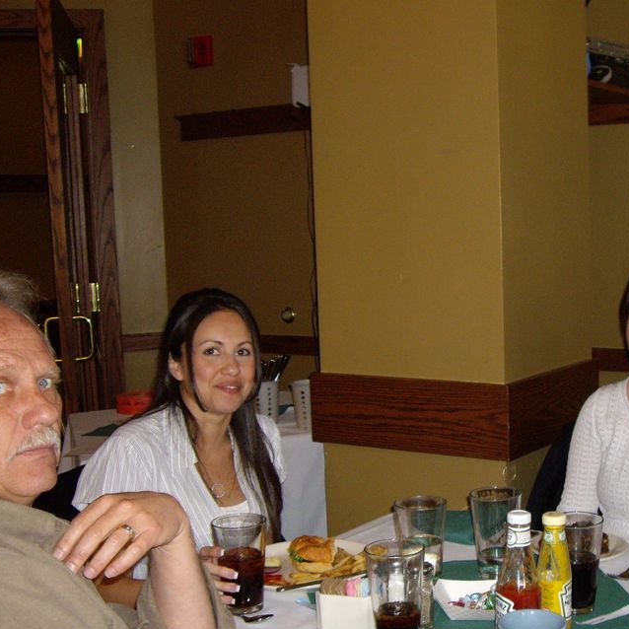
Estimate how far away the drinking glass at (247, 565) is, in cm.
176.7
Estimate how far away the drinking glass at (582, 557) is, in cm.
176.7
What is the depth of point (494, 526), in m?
1.873
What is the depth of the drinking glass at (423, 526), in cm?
188.7
